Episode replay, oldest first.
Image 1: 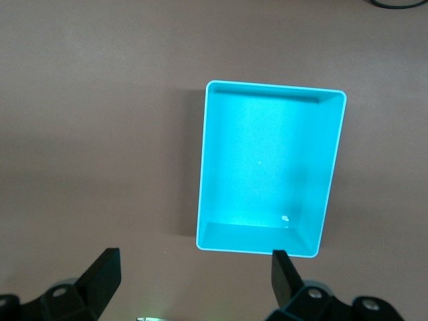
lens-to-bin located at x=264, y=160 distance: 22 inches
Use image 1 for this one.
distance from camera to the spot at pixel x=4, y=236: 24 inches
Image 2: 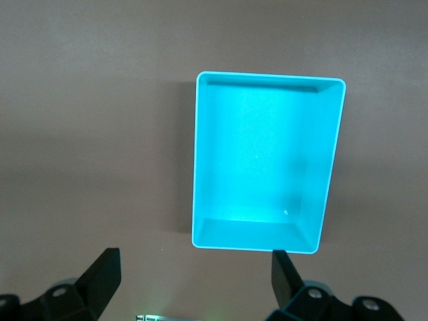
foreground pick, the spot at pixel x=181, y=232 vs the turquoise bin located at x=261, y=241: The turquoise bin located at x=261, y=241
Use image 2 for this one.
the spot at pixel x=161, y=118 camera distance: 21 inches
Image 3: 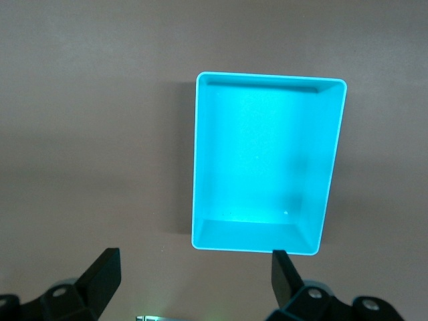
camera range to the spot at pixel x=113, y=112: 21 inches
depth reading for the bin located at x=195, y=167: 17 inches
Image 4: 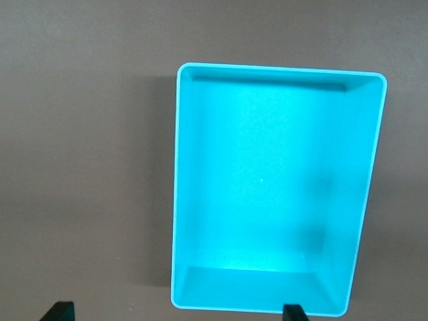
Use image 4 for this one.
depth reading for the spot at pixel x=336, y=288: 20 inches
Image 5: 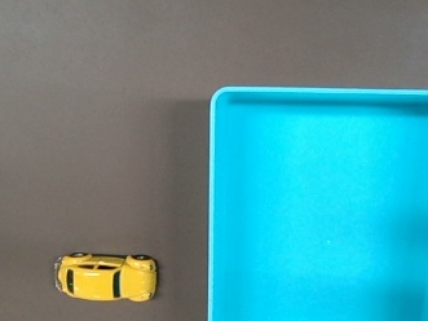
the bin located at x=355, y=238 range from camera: 21 inches
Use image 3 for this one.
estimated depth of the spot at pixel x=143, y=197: 23 inches
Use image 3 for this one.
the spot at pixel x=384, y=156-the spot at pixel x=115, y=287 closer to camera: The spot at pixel x=115, y=287
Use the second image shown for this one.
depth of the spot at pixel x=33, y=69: 20 inches
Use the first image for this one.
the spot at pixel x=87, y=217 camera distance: 24 inches
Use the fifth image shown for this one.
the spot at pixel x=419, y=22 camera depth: 20 inches
